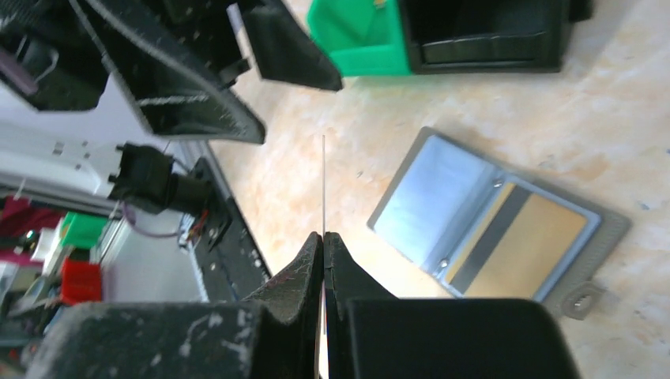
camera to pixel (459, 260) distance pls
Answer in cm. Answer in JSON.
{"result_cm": 25.1}

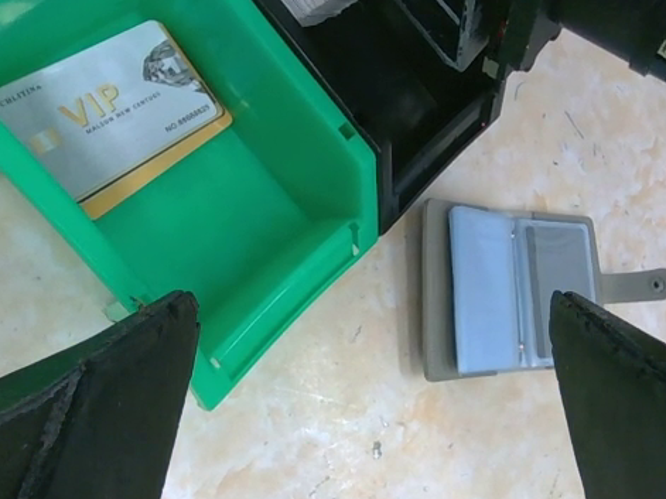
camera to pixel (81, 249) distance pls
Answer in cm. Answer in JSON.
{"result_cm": 21.6}

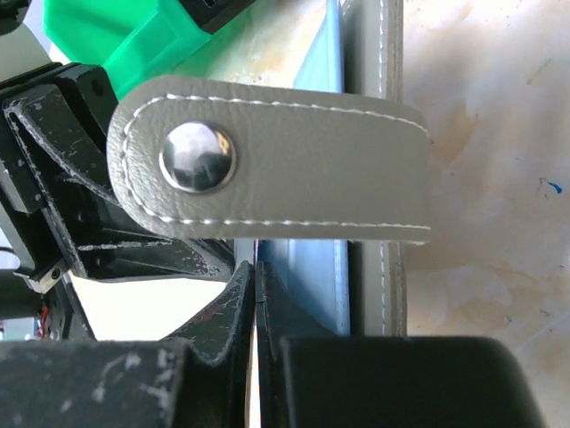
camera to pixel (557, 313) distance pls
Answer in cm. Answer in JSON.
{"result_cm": 10.8}

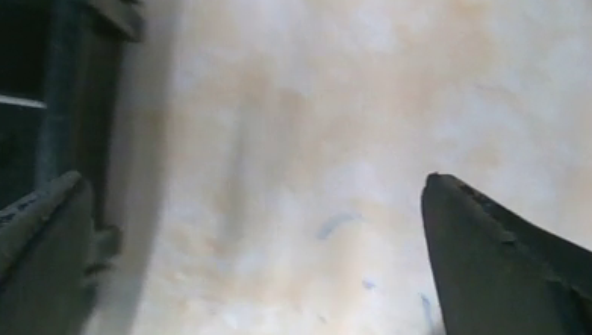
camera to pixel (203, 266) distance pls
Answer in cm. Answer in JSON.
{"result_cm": 27.7}

